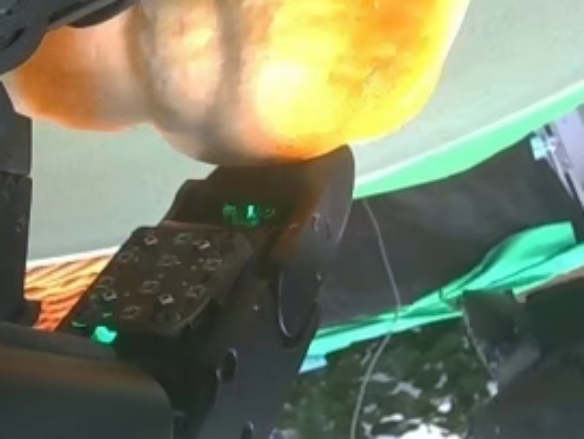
viewer distance to pixel (x=487, y=87):
0.218m.
d(pixel (x=35, y=3), pixel (x=556, y=249)):
1.193m.
true distance pixel (x=113, y=204) to pixel (x=487, y=87):
0.100m.
